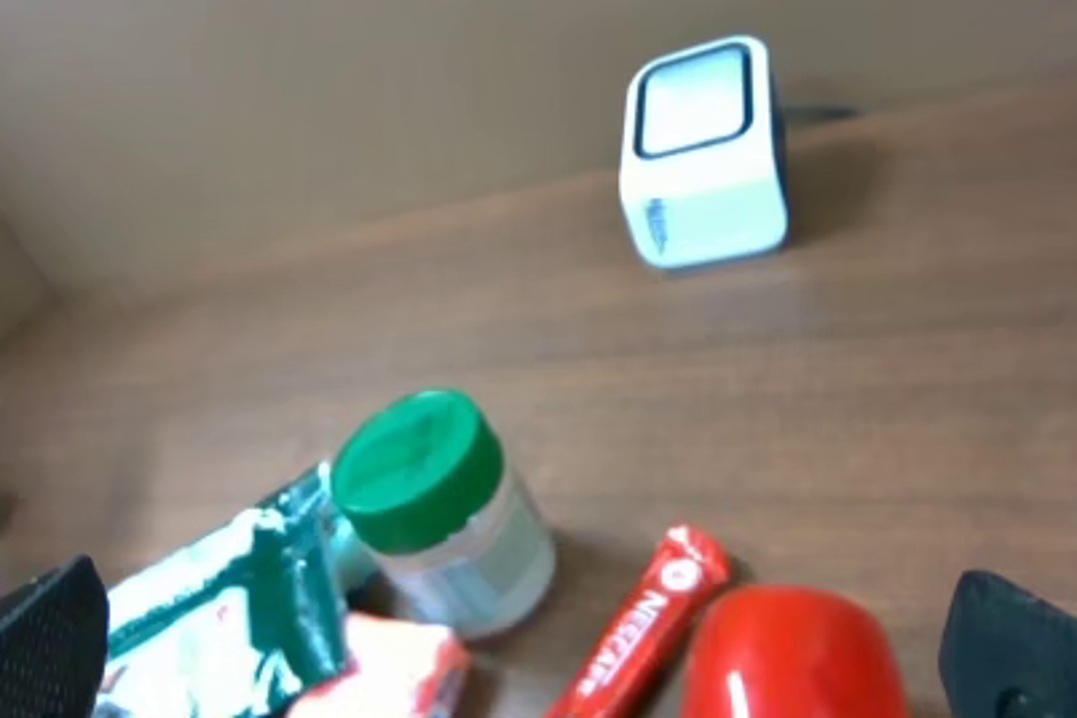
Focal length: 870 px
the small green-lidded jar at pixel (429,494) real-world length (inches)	3.9
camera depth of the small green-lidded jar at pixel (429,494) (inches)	12.2
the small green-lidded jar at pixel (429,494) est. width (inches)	2.4
